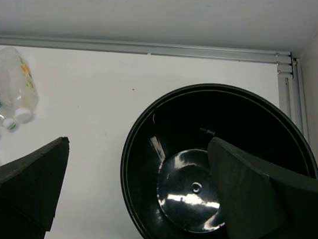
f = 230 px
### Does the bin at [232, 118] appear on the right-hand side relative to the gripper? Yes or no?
Yes

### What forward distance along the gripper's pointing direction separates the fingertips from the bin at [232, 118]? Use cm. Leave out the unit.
15.3

